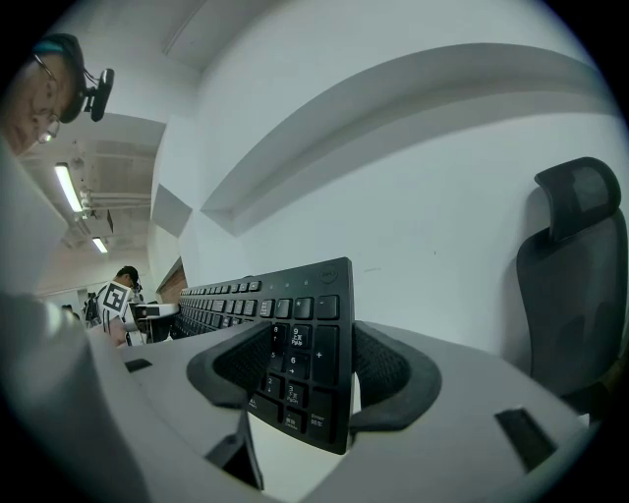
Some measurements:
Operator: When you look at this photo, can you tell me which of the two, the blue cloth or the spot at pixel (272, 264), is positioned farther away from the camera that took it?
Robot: I can't find the blue cloth in this picture.
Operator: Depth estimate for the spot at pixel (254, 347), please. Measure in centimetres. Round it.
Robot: 8 cm.
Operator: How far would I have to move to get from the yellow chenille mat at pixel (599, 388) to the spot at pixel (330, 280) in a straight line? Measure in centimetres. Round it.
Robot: No yellow chenille mat in view, so I can't say.
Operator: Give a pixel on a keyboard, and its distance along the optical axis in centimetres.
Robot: (295, 295), 11 cm
